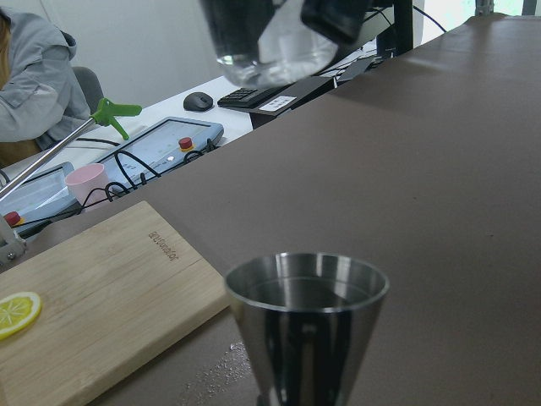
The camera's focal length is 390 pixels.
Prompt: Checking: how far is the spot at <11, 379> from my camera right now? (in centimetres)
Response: 33.9 centimetres or so.

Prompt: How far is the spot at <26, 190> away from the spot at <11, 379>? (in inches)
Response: Looks like 24.9 inches.

